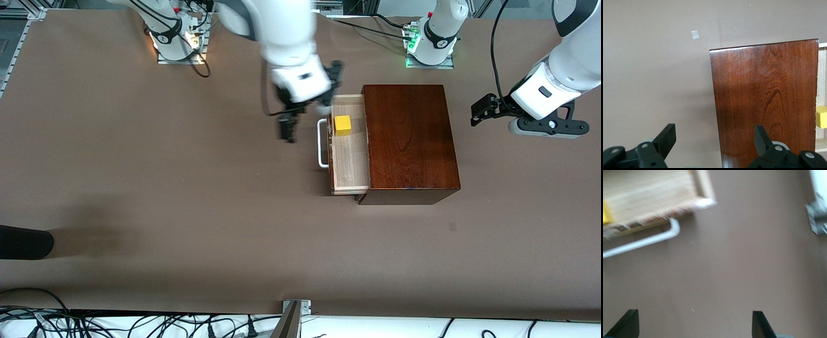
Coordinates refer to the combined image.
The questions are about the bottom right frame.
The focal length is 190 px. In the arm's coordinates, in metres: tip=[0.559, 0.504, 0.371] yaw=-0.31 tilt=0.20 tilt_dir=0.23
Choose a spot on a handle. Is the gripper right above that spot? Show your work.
Handle: at (634, 245)
Spot straight below the gripper: (681, 265)
Offset right in the image ≈ -0.111 m
Offset up in the image ≈ 0.059 m
Image right, in the arm's axes = (cos(yaw), sin(yaw)) = (cos(-0.31), sin(-0.31)) = (0.952, -0.305)
Image up, in the arm's axes = (-sin(yaw), cos(yaw)) = (0.305, 0.952)
Move = offset right × image right + offset up × image up = -0.111 × (0.952, -0.305) + 0.059 × (0.305, 0.952) = (-0.088, 0.090) m
New position = tip + move = (0.559, 0.504) + (-0.088, 0.090) = (0.471, 0.594) m
Distance to move = √((-0.088)² + 0.090²) = 0.126 m
Lined up (within 0.02 m)? 0.126 ≥ 0.02, so no
